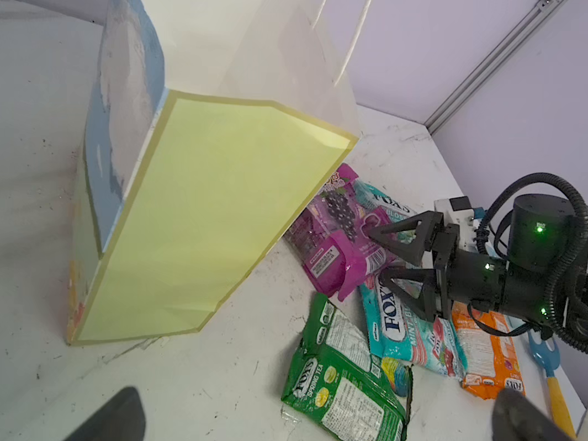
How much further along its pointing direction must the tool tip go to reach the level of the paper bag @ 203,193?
The gripper's remaining advance to be level with the paper bag @ 203,193 is 4.8 inches.

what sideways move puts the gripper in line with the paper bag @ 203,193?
The off-center distance of the paper bag @ 203,193 from the gripper centerline is 2.6 inches left.

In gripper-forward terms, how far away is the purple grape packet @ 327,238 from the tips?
To be level with the purple grape packet @ 327,238, the gripper must still advance 12.8 inches.

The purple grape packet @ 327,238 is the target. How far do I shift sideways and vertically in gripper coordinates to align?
Aligning the claw with the purple grape packet @ 327,238 in the tool frame takes 0.2 inches right and 6.3 inches down.

